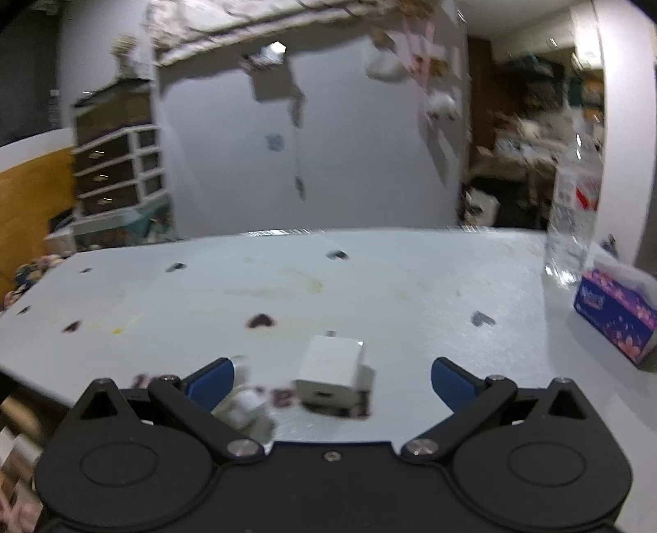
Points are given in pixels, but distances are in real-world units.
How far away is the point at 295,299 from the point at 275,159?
83.0cm

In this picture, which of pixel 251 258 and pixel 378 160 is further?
pixel 378 160

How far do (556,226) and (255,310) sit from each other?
1.336 feet

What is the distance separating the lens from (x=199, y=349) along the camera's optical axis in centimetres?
27.9

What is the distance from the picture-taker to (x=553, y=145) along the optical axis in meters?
1.642

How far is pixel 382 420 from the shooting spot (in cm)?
20.4

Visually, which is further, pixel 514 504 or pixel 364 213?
pixel 364 213

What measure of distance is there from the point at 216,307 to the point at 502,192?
0.982 metres

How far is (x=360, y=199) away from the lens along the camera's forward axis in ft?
3.491

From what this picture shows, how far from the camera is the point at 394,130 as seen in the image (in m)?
0.936

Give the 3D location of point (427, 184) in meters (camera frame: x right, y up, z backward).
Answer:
(0.329, 0.358, -1.020)

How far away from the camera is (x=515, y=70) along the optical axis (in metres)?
1.913

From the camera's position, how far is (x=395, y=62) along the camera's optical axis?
31.63 inches

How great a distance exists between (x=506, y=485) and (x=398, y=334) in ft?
0.820

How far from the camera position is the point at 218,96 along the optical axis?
0.892m

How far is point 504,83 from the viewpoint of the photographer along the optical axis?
2.321 meters

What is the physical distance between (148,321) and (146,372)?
95mm

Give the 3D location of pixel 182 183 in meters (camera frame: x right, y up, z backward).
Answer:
(-0.611, 0.403, -1.061)

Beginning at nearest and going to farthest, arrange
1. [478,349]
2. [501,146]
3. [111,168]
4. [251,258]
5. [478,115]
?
[478,349] → [251,258] → [111,168] → [501,146] → [478,115]

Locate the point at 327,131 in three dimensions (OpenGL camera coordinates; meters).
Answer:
(-0.030, 0.524, -0.956)

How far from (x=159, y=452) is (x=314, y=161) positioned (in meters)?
1.070

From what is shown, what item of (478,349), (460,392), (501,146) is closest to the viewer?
(460,392)

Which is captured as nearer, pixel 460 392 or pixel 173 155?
pixel 460 392
